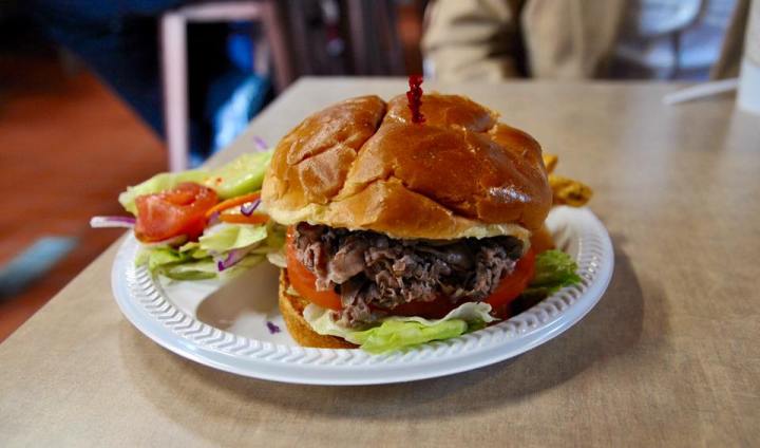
Q1. depth of the roast beef sandwich
A1. About 39.8 cm.

Q2. please estimate depth for the white paper plate
A2. About 39.4 cm.

Q3. depth from camera for the bottom bun near (301, 323)
A3. About 43.8 cm.

Q4. Which of point (700, 280) and the top bun near (410, 170) is at the front, depth-wise?
A4. The top bun near (410, 170).

Q5. How far is point (373, 255) from me, looking through this camera?
A5. About 41.0 cm.

